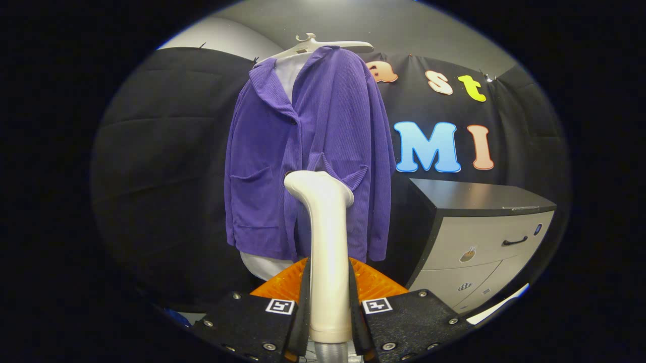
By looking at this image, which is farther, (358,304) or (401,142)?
(401,142)

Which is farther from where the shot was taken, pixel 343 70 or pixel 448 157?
pixel 448 157

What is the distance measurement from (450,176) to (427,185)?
18.03 inches

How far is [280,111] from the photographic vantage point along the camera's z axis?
0.272 metres

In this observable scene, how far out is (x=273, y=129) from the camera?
30.5cm

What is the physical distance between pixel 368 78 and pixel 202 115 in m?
0.855

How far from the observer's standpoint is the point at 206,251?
68.0 centimetres

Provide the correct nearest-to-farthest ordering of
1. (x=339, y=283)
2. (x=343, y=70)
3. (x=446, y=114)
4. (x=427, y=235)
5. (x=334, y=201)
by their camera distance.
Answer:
(x=339, y=283) → (x=334, y=201) → (x=427, y=235) → (x=343, y=70) → (x=446, y=114)

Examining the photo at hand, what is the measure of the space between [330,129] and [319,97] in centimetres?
8.2

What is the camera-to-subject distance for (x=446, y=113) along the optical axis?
639 mm

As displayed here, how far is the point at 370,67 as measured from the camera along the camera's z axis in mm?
745

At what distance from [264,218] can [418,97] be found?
0.980 metres

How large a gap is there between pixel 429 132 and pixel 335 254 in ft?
2.847

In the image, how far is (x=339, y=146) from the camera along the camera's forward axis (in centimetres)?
27.9

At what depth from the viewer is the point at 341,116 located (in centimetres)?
27.6

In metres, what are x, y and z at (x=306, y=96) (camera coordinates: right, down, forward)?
(-0.045, -0.211, 0.281)

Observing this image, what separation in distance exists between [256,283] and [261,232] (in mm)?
1046

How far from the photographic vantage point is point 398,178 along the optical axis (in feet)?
2.545

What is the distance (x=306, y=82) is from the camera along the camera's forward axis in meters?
0.280

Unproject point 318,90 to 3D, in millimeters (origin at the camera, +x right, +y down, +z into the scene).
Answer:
(-19, -222, 274)

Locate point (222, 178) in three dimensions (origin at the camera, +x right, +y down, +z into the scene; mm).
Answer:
(-598, -63, 797)

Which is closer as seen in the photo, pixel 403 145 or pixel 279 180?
pixel 279 180

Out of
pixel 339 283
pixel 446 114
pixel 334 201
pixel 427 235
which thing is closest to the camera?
pixel 339 283
